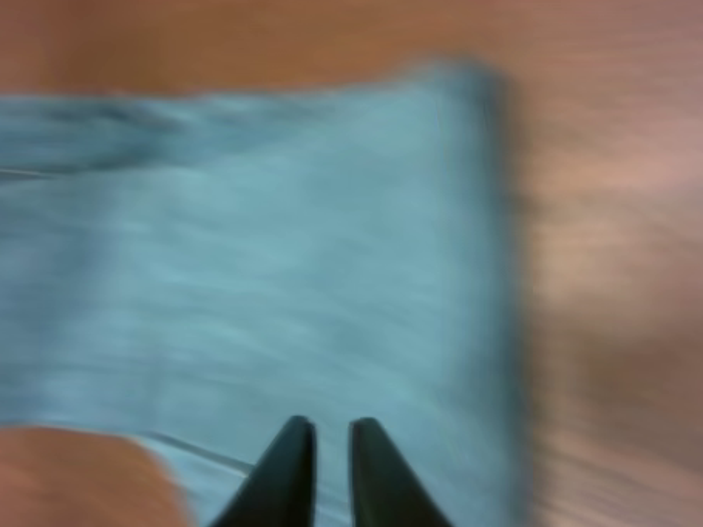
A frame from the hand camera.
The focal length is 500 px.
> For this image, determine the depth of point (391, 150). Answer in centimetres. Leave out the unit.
26
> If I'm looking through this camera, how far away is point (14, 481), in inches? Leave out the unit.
18
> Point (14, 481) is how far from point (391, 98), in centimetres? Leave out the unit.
50
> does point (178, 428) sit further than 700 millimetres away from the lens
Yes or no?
no
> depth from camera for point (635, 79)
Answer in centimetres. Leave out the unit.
20
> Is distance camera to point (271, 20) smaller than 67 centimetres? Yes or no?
yes
